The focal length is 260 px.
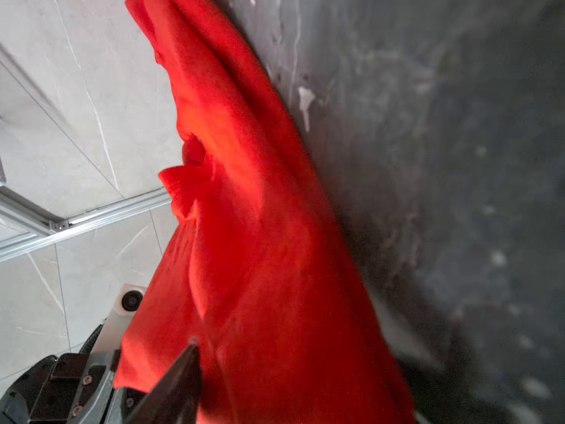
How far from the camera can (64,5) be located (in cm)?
31.9

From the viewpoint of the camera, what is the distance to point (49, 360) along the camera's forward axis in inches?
10.96

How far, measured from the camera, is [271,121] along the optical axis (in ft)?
0.269

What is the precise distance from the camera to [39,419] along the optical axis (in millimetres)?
206

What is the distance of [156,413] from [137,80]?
0.513 metres

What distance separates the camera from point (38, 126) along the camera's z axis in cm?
43.3

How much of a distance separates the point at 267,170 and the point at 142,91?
50.2cm

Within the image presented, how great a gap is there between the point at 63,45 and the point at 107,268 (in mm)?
504

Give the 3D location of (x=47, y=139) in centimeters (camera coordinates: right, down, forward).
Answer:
(-43.6, -12.6, 46.0)

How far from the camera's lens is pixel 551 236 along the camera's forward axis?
0.030 metres

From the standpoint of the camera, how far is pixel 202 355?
84 millimetres

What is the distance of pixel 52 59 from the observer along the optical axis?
14.22 inches

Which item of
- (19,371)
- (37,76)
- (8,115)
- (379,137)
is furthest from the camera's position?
(19,371)

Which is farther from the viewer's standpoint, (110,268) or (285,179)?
(110,268)

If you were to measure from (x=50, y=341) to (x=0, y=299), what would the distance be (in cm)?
16.5

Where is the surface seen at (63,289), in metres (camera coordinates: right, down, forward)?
(-0.559, 0.184, 0.638)

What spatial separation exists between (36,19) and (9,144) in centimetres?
23.8

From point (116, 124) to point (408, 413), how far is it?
0.603 m

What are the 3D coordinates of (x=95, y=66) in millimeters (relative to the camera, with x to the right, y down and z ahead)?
(-295, -216, 394)

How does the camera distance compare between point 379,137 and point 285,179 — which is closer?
point 379,137

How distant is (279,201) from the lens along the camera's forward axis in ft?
0.247

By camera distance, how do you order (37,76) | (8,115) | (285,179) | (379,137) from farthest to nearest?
1. (8,115)
2. (37,76)
3. (285,179)
4. (379,137)
